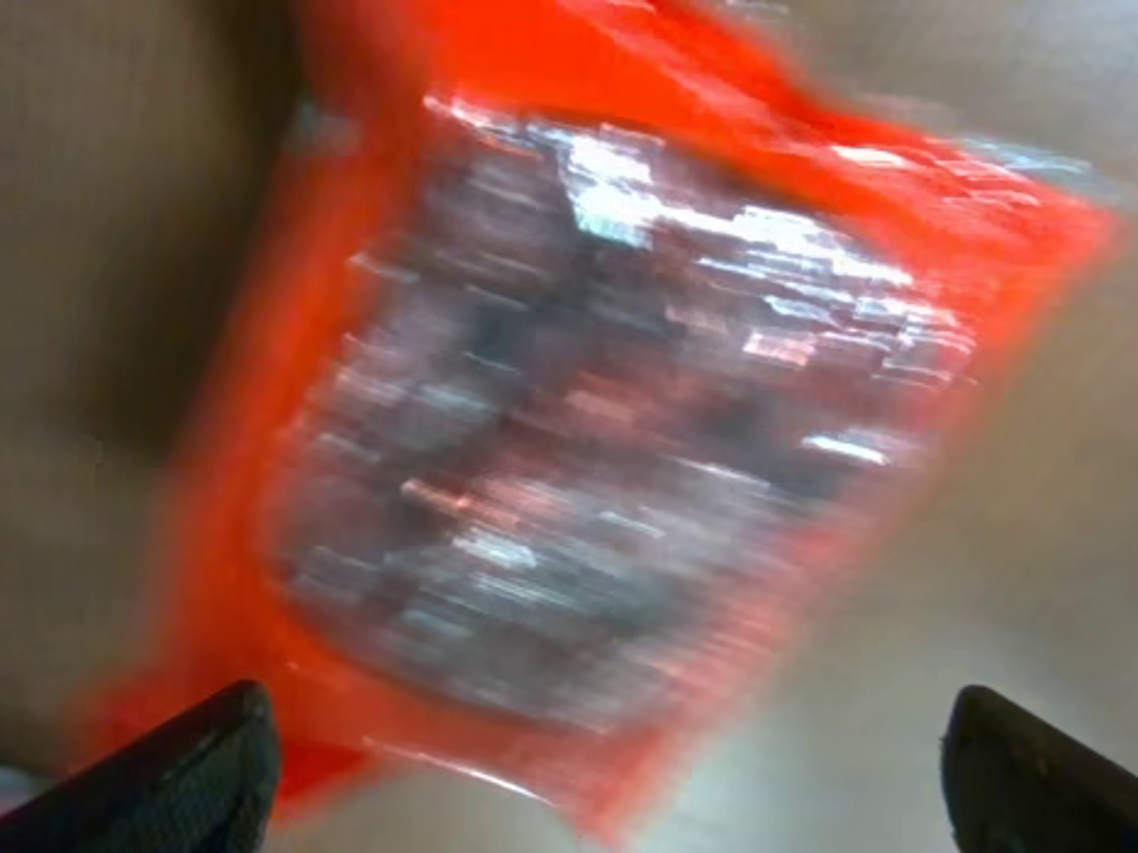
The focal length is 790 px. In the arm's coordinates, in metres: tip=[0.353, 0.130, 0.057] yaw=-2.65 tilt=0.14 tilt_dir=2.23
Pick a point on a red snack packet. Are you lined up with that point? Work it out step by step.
Red snack packet: at (617, 417)
Spot straight below the gripper: (600, 432)
Error right in the picture ~ 0.004 m
Error up in the picture ~ 0.003 m
Picture right, in the arm's axes = (cos(yaw), sin(yaw)) = (cos(-2.65), sin(-2.65)) = (-0.882, -0.472)
Picture up, in the arm's axes = (-sin(yaw), cos(yaw)) = (0.472, -0.882)
Move = error right * picture right + error up * picture up = 0.004 * (-0.882, -0.472) + 0.003 * (0.472, -0.882) = (-0.002, -0.005) m
Target = tip + move = (0.353, 0.130) + (-0.002, -0.005) = (0.351, 0.125) m
Length of the move = sqrt((-0.002)**2 + (-0.005)**2) = 0.005 m
Lined up (within 0.02 m)? 0.005 < 0.02, so yes
